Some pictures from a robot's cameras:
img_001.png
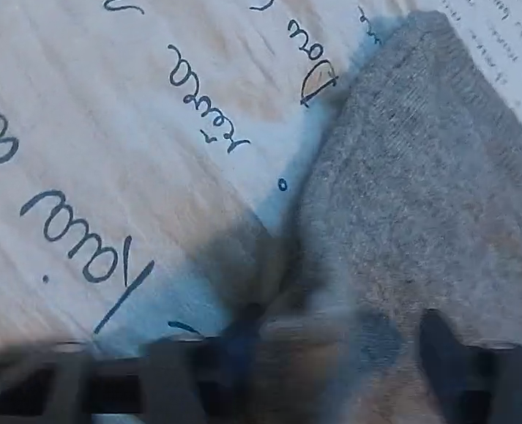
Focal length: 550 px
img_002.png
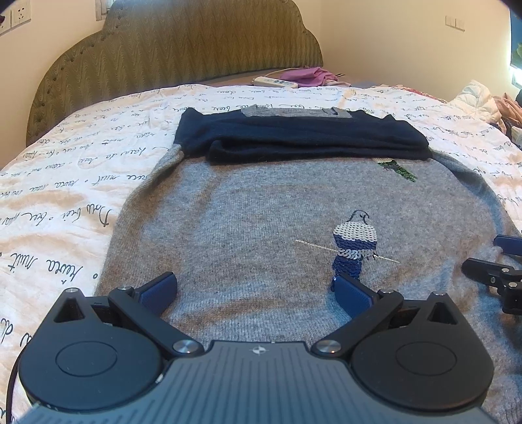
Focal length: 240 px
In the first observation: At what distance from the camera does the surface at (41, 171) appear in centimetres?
It's roughly 14.1 centimetres from the lens.

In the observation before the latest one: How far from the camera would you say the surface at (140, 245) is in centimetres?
Its depth is about 15.2 centimetres.

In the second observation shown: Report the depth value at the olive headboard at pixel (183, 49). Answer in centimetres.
Its depth is about 83.3 centimetres.

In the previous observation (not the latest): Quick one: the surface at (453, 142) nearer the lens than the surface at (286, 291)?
No

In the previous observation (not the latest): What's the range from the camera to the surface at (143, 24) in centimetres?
Looks like 18.2 centimetres.

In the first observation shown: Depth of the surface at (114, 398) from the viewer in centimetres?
9.6 centimetres.

